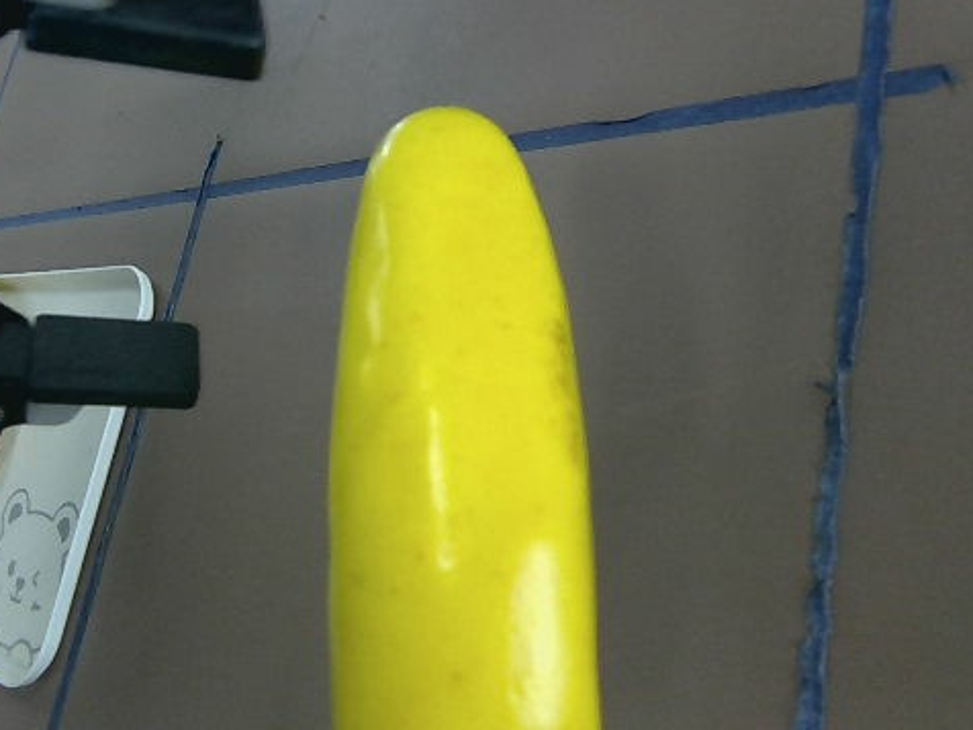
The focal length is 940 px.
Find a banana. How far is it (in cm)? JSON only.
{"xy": [467, 681], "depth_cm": 10.8}
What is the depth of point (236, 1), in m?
0.214
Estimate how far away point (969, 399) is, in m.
0.281
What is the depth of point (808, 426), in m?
0.310
